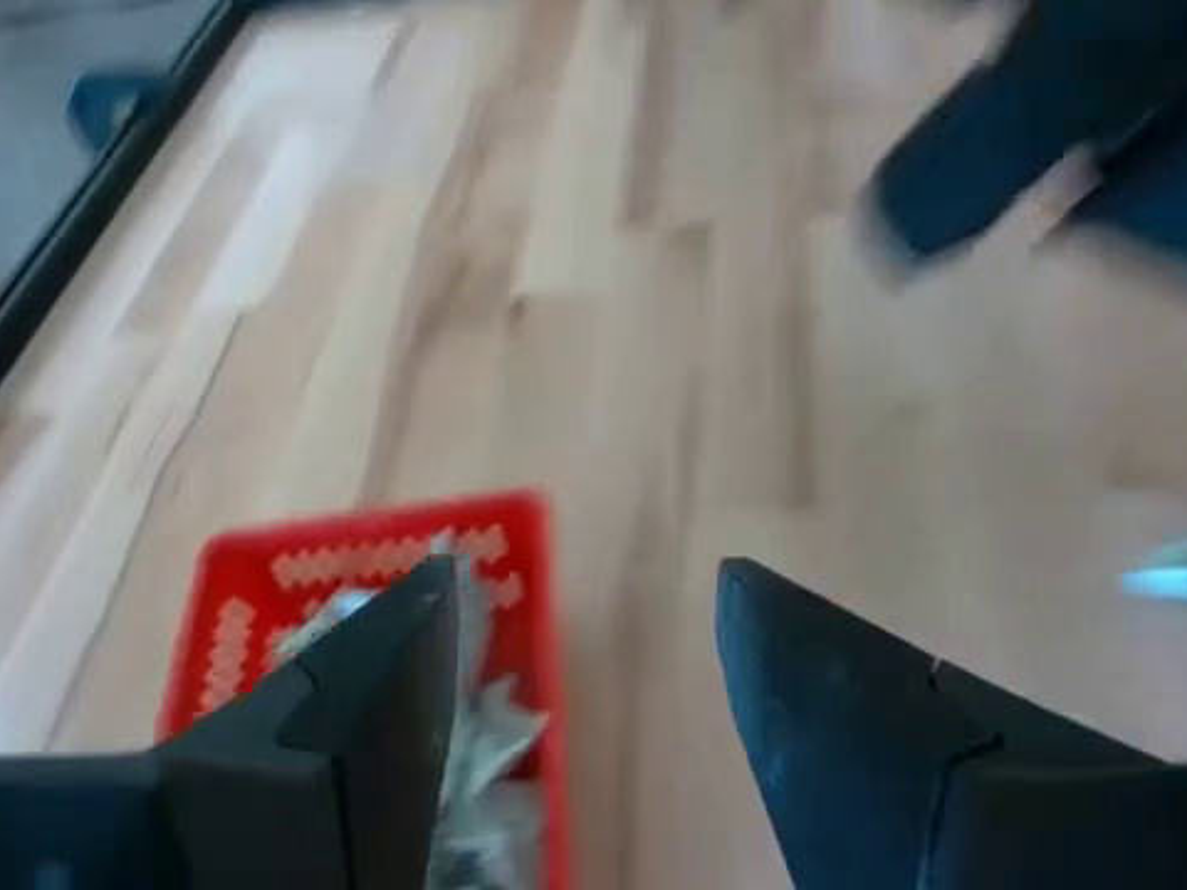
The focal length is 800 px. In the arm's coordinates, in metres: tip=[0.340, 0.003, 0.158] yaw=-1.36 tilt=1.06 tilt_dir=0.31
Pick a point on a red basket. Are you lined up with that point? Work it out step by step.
Red basket: pixel (270, 569)
Spot straight below the gripper: (651, 868)
Offset right in the image ~ -0.112 m
Offset up in the image ~ 0.083 m
Image right, in the arm's axes = (cos(yaw), sin(yaw)) = (cos(-1.36), sin(-1.36)) = (0.209, -0.978)
Image up, in the arm's axes = (-sin(yaw), cos(yaw)) = (0.978, 0.209)
Move = offset right * image right + offset up * image up = -0.112 * (0.209, -0.978) + 0.083 * (0.978, 0.209) = (0.058, 0.127) m
Target = tip + move = (0.340, 0.003) + (0.058, 0.127) = (0.398, 0.130) m
Distance to move = sqrt(0.058**2 + 0.127**2) = 0.140 m
Lined up (within 0.02 m)? 0.140 >= 0.02, so no
